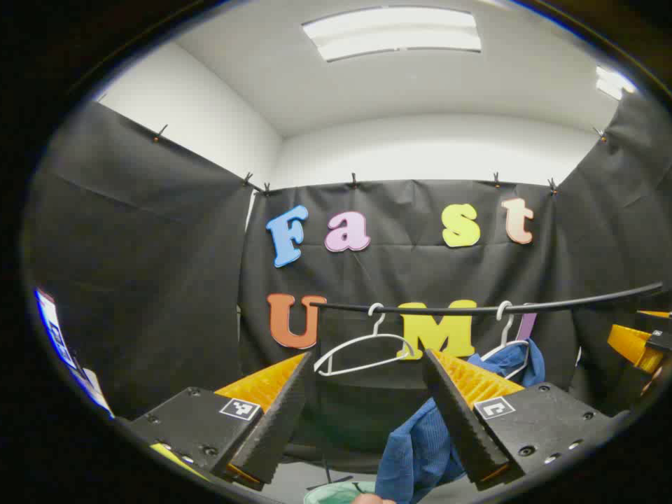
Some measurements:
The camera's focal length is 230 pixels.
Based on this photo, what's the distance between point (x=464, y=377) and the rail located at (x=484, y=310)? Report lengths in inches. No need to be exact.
Around 10 inches.
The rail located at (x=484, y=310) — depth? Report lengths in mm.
The depth is 291 millimetres.
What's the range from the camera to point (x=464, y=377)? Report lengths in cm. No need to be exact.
Roughly 9 centimetres from the viewpoint.
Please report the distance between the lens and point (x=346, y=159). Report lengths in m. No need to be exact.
I'd estimate 1.65 metres.
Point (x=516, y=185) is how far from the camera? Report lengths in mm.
787 millimetres.
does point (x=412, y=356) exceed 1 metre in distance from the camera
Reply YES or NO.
NO
